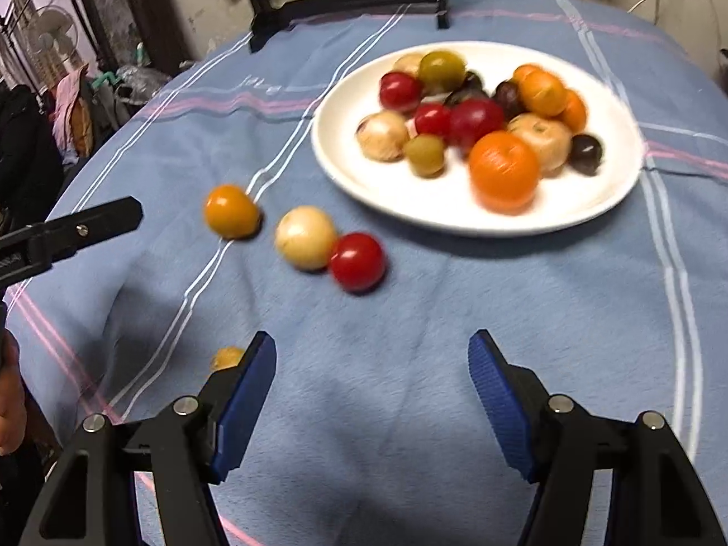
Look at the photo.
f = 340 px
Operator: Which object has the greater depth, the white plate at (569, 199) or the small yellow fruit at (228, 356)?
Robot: white plate
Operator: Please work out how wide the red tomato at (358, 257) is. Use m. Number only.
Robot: 0.030
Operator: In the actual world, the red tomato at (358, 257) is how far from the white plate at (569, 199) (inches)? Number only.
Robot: 5.6
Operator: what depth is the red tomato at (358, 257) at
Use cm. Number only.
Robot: 18.0
